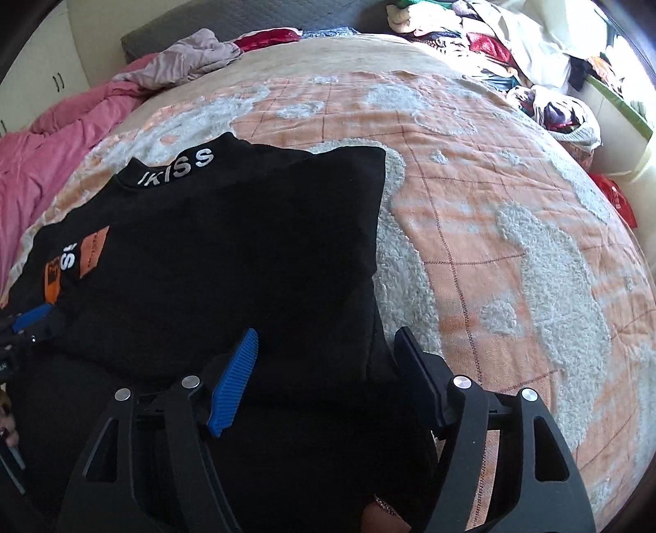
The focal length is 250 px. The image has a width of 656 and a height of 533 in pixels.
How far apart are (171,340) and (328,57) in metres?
0.773

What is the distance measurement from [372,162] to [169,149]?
27.7 cm

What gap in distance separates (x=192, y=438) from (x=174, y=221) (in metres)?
0.159

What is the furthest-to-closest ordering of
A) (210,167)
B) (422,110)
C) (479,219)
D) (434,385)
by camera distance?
(422,110) → (210,167) → (479,219) → (434,385)

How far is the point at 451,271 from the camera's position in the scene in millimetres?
128

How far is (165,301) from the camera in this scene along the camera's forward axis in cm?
12.7

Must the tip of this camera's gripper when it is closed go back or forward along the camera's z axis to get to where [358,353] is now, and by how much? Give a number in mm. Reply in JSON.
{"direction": "back", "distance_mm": 33}

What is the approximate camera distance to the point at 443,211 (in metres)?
0.155

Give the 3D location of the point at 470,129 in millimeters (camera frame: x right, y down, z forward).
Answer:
(168, -161, 224)

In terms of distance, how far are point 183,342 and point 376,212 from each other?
0.129m

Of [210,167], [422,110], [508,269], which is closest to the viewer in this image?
[508,269]

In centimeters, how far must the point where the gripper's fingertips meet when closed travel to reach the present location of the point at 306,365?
3.0

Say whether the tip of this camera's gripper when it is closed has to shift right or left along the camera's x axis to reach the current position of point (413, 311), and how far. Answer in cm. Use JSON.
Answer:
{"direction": "right", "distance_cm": 4.2}

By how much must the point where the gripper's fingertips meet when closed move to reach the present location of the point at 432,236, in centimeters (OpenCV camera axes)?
(6.4, -5.6, 1.4)

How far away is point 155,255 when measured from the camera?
146 mm

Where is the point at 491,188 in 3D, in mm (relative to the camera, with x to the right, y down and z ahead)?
(136, -66, 166)

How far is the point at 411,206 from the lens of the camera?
158mm

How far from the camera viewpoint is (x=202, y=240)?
15.0 cm

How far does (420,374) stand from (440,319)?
4.3 cm

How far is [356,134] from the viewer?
8.64 inches

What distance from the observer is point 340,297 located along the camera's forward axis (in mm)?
112

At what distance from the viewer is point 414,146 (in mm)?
199

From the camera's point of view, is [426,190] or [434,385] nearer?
[434,385]

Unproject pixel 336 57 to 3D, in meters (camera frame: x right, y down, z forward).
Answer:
(0.029, -0.595, 0.524)

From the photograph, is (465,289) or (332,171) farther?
(332,171)

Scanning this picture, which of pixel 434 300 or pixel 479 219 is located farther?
pixel 479 219
